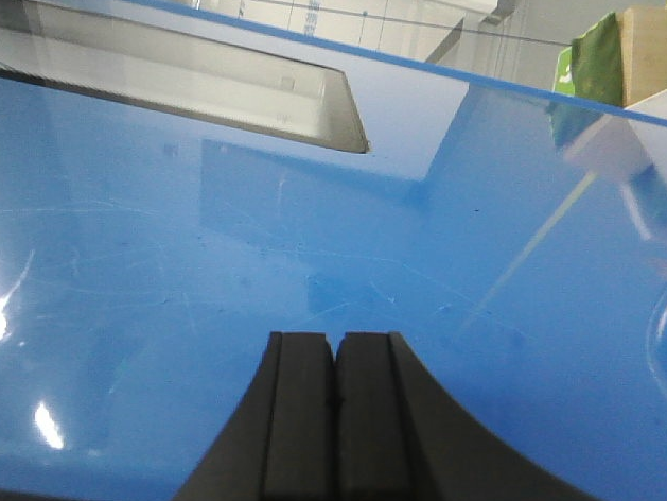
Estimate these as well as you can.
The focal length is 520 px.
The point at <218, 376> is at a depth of 16.0cm.
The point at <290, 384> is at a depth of 9.0cm.
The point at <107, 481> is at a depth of 13.2cm.
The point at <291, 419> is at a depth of 8.2cm.
